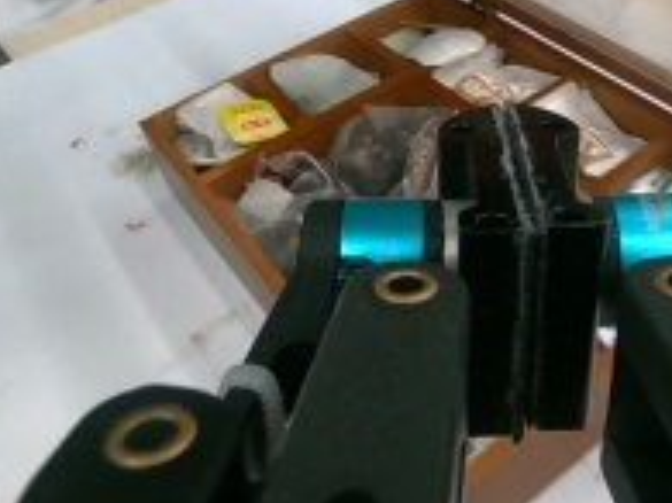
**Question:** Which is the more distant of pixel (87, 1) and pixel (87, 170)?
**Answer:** pixel (87, 1)

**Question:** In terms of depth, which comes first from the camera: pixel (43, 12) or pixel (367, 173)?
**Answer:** pixel (367, 173)

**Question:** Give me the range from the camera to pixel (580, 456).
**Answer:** 28.1 cm

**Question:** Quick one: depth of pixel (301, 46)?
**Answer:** 42.1 cm

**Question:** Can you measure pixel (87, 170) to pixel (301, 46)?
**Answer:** 14.9 cm

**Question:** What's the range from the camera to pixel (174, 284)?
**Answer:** 38.9 cm

